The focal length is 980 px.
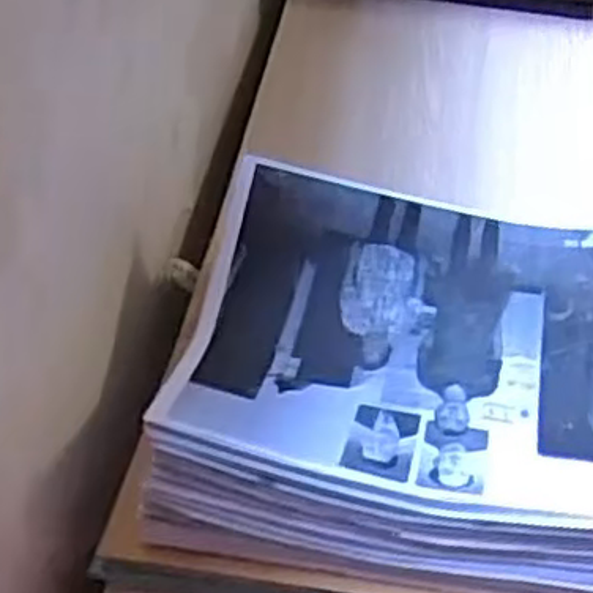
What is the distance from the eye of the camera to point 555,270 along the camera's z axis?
0.595 metres

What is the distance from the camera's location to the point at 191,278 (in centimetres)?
69.0

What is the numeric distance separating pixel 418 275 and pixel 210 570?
0.204 m

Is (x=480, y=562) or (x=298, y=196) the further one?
(x=298, y=196)

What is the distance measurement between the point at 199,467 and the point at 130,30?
274mm

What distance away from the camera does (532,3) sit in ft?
2.794

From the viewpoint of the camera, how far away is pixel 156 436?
0.506 m

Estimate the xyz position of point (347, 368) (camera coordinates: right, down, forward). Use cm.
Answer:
(3.0, 4.0, 56.2)

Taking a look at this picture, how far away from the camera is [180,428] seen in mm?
505

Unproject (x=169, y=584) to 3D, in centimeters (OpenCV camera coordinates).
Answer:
(-6.8, 15.6, 56.5)

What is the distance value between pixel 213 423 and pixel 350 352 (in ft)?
0.328

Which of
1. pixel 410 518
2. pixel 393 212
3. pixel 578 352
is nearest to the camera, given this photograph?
pixel 410 518

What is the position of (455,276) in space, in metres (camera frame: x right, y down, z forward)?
(0.097, -0.012, 0.597)

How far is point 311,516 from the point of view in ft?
1.699

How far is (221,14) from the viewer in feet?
2.609

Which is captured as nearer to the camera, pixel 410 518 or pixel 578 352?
pixel 410 518

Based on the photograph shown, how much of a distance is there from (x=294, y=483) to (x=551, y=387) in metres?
0.153

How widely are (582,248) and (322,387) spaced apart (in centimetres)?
18.7

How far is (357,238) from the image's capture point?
2.004 feet

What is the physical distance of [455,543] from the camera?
50.5 centimetres

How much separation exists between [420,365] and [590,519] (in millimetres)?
129

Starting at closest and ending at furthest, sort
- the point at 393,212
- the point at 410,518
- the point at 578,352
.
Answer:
the point at 410,518 < the point at 578,352 < the point at 393,212
